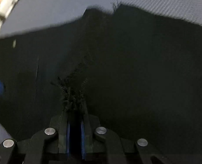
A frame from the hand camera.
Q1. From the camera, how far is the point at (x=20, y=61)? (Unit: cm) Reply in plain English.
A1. The camera is separated from the point at (x=20, y=61) by 22 centimetres.

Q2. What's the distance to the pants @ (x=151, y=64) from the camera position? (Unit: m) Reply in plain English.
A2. Along the camera's viewing axis, the pants @ (x=151, y=64) is 0.13 metres out.

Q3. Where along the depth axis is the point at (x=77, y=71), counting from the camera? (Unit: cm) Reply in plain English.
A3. In camera coordinates, the point at (x=77, y=71) has a depth of 17 centimetres.

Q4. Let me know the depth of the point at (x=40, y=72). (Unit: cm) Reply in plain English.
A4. The point at (x=40, y=72) is at a depth of 20 centimetres.

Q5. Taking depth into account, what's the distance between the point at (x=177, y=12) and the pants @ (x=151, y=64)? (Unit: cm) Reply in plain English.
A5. As the crow flies, the point at (x=177, y=12) to the pants @ (x=151, y=64) is 10 centimetres.

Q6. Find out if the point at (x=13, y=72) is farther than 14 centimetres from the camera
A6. yes

